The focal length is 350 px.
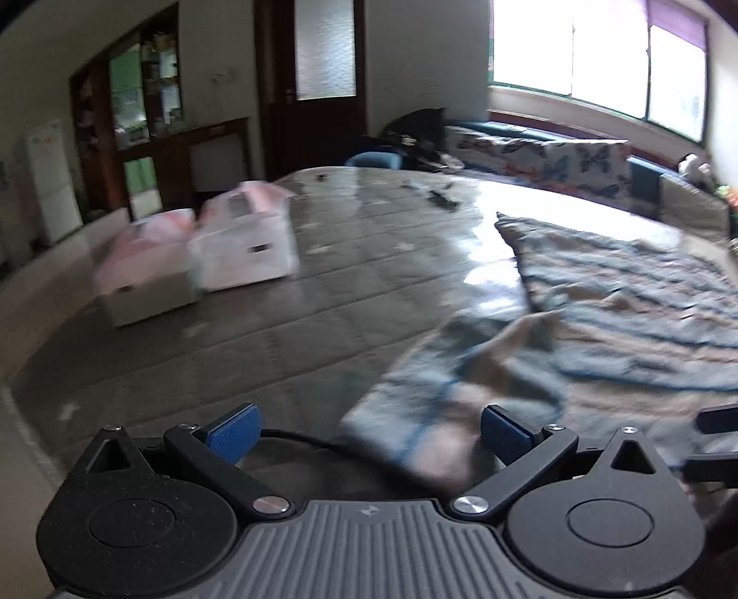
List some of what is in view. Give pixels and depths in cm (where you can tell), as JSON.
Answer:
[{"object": "grey quilted mattress", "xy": [286, 341], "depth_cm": 22.7}, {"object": "bright window", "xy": [595, 51]}, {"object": "striped cloth", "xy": [623, 314], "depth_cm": 24.6}]

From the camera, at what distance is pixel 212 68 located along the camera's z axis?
1.950 meters

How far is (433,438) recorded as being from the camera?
0.152 meters

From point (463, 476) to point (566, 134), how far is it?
249.7cm

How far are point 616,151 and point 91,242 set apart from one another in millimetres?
4152

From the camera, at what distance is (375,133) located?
2.006m

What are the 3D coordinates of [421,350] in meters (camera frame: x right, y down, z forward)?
(0.030, 0.016, 0.205)

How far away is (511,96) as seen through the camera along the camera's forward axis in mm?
2037

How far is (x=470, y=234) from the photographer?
368mm

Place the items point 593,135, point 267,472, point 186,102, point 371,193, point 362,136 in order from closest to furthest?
1. point 267,472
2. point 371,193
3. point 362,136
4. point 593,135
5. point 186,102

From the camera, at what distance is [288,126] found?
230.2cm

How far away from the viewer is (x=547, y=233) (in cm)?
35.2

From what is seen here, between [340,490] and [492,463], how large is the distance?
7.0 cm

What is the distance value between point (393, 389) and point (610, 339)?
0.575 ft

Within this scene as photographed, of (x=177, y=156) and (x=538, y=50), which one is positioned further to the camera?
(x=177, y=156)

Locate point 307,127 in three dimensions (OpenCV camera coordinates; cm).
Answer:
(-49.0, -149.0, 227.2)

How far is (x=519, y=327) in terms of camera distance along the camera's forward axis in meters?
0.206

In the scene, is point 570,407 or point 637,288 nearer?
point 570,407
